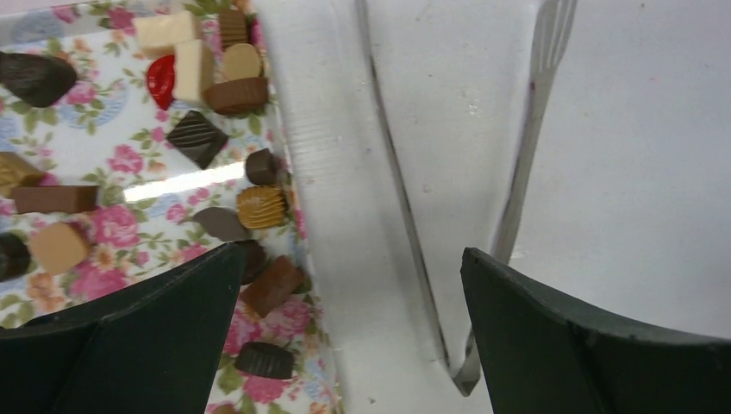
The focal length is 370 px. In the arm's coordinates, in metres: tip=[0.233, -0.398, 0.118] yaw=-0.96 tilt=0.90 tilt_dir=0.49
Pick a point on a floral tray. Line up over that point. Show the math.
Floral tray: pixel (90, 140)
Going straight down, the gripper lands at: (333, 238)
Error right in the image ≈ -0.150 m
Error up in the image ≈ 0.059 m
Image right, in the arm's axes = (cos(yaw), sin(yaw)) = (cos(-0.96), sin(-0.96)) = (0.574, -0.819)
Image up, in the arm's axes = (-sin(yaw), cos(yaw)) = (0.819, 0.574)
Move = error right × image right + error up × image up = -0.150 × (0.574, -0.819) + 0.059 × (0.819, 0.574) = (-0.038, 0.157) m
Goal = tip + move = (0.233, -0.398) + (-0.038, 0.157) = (0.195, -0.241) m
Distance to move = √((-0.038)² + 0.157²) = 0.162 m
Lined up before the move (within 0.02 m)? 0.162 ≥ 0.02, so no
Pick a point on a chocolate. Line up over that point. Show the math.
Chocolate: pixel (199, 140)
Going straight down, the gripper lands at: (333, 238)
Error right in the image ≈ -0.081 m
Error up in the image ≈ 0.058 m
Image right, in the arm's axes = (cos(yaw), sin(yaw)) = (cos(-0.96), sin(-0.96)) = (0.574, -0.819)
Image up, in the arm's axes = (-sin(yaw), cos(yaw)) = (0.819, 0.574)
Move = error right × image right + error up × image up = -0.081 × (0.574, -0.819) + 0.058 × (0.819, 0.574) = (0.001, 0.100) m
Goal = tip + move = (0.233, -0.398) + (0.001, 0.100) = (0.234, -0.298) m
Distance to move = √(0.001² + 0.100²) = 0.100 m
Lined up before the move (within 0.02 m)? 0.100 ≥ 0.02, so no
